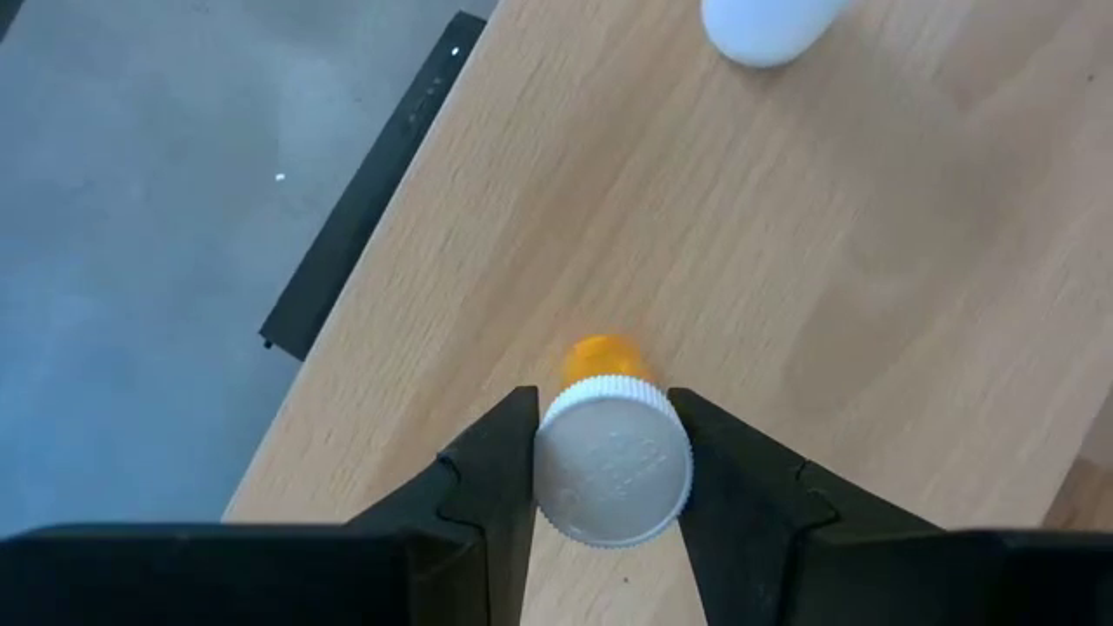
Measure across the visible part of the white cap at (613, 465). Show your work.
True size ≈ 2.7 cm
Opposite edges: (613, 376), (613, 546)
Size in pixels = 546 - 376 = 170 px
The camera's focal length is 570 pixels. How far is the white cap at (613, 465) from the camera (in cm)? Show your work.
Depth = focal length * true size / size in pixels = 570 * 2.7 / 170 = 9.1 cm
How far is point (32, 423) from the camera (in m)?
1.184
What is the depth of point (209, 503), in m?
1.162
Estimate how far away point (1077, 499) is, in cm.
28.6
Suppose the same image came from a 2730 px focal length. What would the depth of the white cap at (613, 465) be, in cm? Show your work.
Depth = focal length * true size / size in pixels = 2730 * 2.7 / 170 = 43.4 cm
